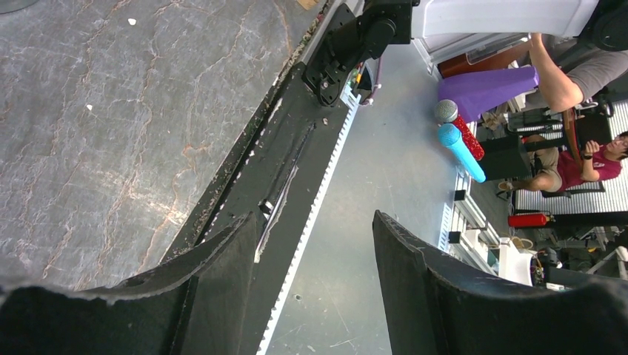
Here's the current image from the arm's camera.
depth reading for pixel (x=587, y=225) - 366 centimetres
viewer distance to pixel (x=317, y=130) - 46 centimetres
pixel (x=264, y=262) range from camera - 37 centimetres
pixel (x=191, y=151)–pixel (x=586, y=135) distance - 359 centimetres
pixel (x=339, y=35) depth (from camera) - 48 centimetres
